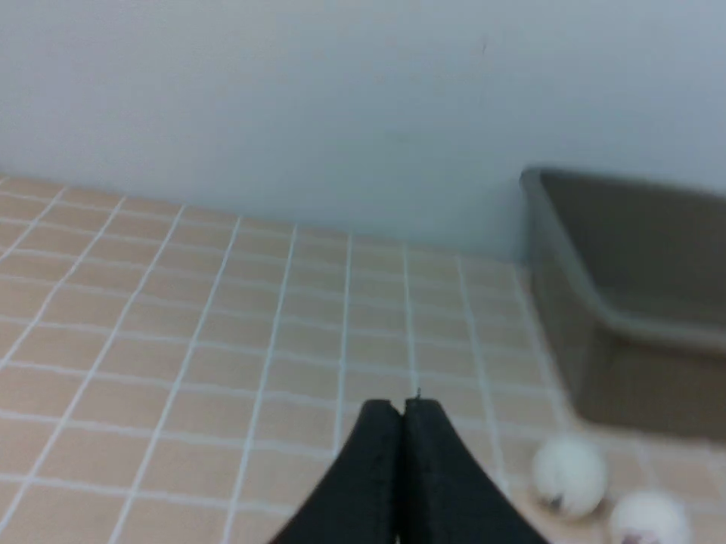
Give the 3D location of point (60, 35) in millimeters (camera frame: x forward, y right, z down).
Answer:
(542, -233, -183)

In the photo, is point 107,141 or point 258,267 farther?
point 107,141

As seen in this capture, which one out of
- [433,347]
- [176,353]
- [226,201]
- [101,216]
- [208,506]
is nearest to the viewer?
[208,506]

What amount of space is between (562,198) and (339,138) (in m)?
0.189

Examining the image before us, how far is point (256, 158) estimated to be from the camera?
584mm

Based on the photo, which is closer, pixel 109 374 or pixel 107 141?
pixel 109 374

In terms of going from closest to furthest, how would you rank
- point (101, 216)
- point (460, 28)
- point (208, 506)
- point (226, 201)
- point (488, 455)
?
point (208, 506) → point (488, 455) → point (460, 28) → point (101, 216) → point (226, 201)

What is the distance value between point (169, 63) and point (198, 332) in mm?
232

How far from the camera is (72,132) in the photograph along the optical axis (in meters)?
0.581

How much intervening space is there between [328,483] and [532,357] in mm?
422

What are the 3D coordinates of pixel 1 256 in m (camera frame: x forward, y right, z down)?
(0.482, -0.249, -0.011)

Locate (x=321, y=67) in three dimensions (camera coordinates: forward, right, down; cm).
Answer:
(54.2, -3.3, -16.1)

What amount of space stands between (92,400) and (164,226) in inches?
8.33

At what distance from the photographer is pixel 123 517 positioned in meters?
0.318

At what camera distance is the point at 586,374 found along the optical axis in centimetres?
41.4

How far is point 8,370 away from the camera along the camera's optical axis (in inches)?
15.24

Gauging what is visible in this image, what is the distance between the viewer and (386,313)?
1.647 feet

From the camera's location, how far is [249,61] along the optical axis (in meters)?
0.543

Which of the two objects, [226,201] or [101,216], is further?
[226,201]

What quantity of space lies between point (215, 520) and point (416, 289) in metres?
0.263

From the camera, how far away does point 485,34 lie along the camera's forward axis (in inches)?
20.64

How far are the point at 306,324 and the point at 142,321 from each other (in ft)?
0.350

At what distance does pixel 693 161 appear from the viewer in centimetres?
56.8
